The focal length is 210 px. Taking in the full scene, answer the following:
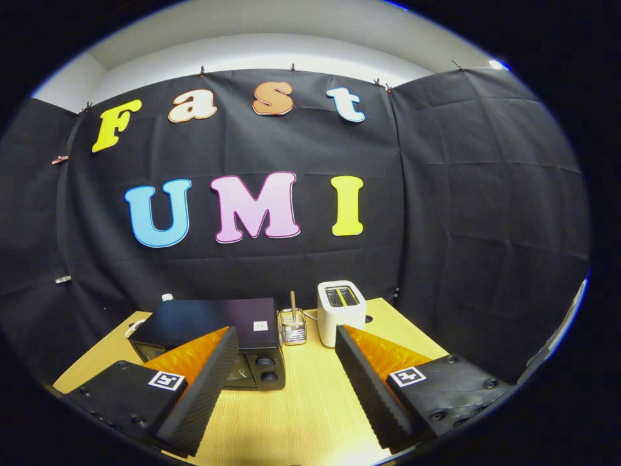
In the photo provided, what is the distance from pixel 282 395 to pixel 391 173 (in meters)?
1.236

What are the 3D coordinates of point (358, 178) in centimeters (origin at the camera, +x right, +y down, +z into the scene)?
(25.4, -32.5, 105.1)

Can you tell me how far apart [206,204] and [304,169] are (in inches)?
19.51

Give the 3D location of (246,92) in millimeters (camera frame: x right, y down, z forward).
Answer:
(-308, -870, 853)

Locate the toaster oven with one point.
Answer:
(224, 314)

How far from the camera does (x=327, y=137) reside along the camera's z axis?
0.998m

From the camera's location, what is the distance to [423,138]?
3.110 feet

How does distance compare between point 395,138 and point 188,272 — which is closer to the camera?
point 188,272

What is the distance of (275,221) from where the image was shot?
955mm

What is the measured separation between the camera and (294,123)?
3.107ft

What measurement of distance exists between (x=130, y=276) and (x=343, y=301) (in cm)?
99.9

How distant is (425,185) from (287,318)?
984 millimetres

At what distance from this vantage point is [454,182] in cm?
84.1

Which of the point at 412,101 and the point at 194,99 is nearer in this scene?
the point at 194,99

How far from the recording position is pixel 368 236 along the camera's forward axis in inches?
42.93

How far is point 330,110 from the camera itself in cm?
99.2

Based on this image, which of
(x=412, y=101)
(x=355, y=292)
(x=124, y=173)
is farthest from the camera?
(x=412, y=101)

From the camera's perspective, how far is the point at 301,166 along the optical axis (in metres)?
0.971
